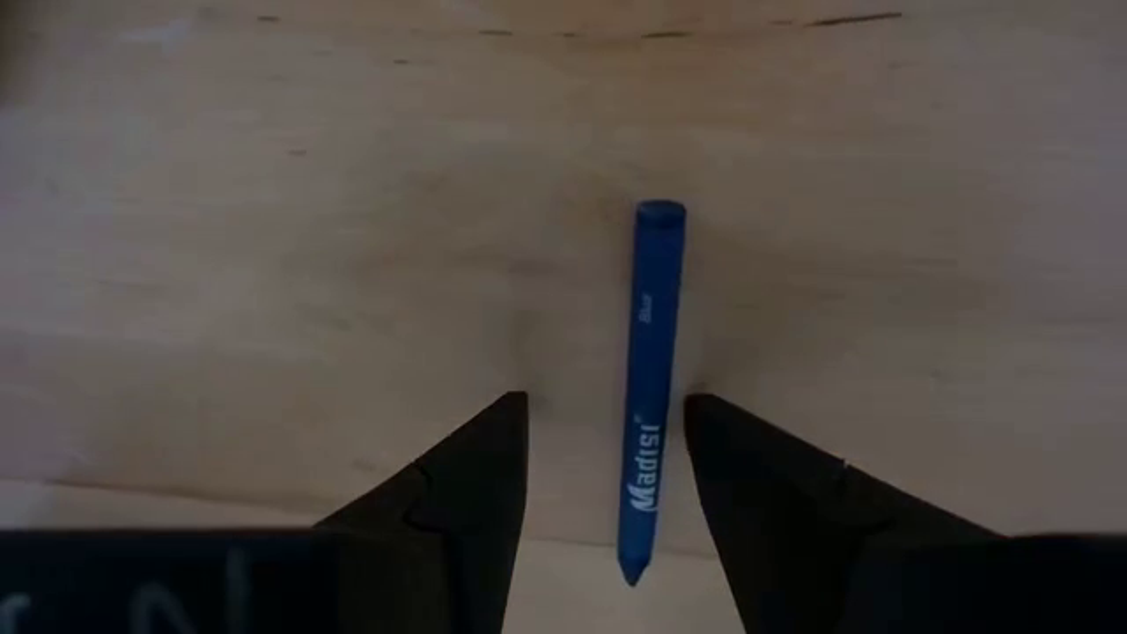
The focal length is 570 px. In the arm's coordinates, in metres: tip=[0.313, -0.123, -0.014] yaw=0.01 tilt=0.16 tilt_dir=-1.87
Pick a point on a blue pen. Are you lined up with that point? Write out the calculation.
Blue pen: pixel (659, 219)
Spot straight below the gripper: (619, 421)
Gap right in the image ≈ 0.004 m
Gap up in the image ≈ 0.041 m
Image right, in the arm's axes = (cos(yaw), sin(yaw)) = (cos(0.01), sin(0.01)) = (1.000, 0.010)
Image up, in the arm's axes = (-sin(yaw), cos(yaw)) = (-0.010, 1.000)
Move = gap right * image right + gap up * image up = 0.004 * (1.000, 0.010) + 0.041 * (-0.010, 1.000) = (0.004, 0.041) m
Goal = tip + move = (0.313, -0.123) + (0.004, 0.041) = (0.317, -0.082) m
Length of the move = sqrt(0.004^2 + 0.041^2) = 0.041 m
Lined up (within 0.02 m)? 0.041 >= 0.02, so no
